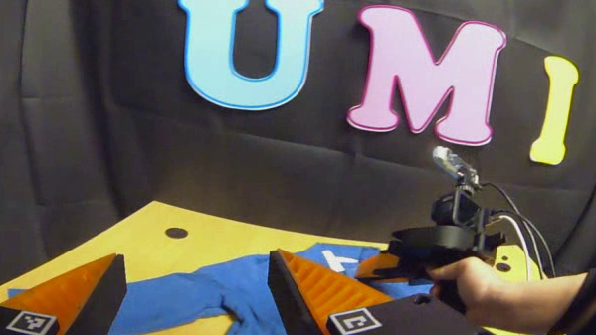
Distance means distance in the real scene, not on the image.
How far apart, point to point, are the point at (421, 176) and the point at (180, 286)?
Answer: 56.7 cm
Check which of the point at (222, 56) and the point at (180, 286) is farther from the camera.
Answer: the point at (222, 56)
The point at (91, 33): more than 30 cm from the lens or not?
Answer: yes
For this image, determine the depth of the point at (455, 74).
Answer: 62.8 cm
Give me the depth of the point at (421, 176).
Answer: 71.6 cm
